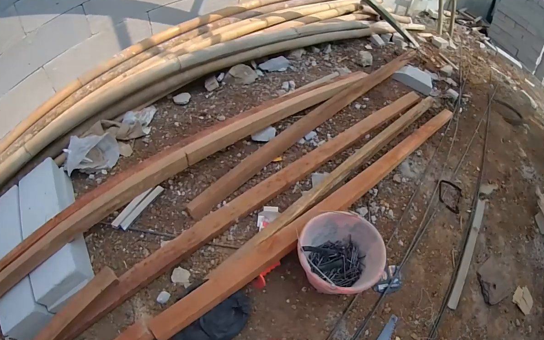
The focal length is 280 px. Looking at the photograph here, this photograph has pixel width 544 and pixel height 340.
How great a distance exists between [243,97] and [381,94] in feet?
2.455

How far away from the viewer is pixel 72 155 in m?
0.928

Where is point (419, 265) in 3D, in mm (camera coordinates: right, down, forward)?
(527, 314, 861)

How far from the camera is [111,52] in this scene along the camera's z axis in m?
1.195

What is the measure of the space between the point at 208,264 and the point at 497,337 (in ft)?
3.671

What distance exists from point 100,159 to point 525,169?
238.0 centimetres

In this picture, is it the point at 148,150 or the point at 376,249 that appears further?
the point at 148,150

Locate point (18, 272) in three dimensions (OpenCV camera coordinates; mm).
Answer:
(-821, 267, 582)

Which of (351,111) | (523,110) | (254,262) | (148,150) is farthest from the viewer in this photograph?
(523,110)

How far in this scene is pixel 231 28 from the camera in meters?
1.438

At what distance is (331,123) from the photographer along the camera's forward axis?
4.172 feet

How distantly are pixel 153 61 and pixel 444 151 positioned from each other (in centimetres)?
151.0

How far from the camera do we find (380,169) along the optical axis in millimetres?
1060

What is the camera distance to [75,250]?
0.702 metres

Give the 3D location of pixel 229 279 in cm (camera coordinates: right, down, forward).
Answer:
(-11.0, 27.7, 67.3)

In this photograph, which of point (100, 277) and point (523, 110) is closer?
point (100, 277)

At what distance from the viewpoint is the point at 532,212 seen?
1.055 meters

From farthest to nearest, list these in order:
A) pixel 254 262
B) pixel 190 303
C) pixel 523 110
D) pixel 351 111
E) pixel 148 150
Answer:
pixel 523 110 → pixel 351 111 → pixel 148 150 → pixel 254 262 → pixel 190 303

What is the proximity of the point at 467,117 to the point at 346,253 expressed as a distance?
4.721ft

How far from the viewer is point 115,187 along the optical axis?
0.758 m

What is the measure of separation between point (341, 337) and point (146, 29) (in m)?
1.626

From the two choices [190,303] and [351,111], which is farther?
[351,111]

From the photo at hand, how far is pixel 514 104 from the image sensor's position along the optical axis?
1.878 m
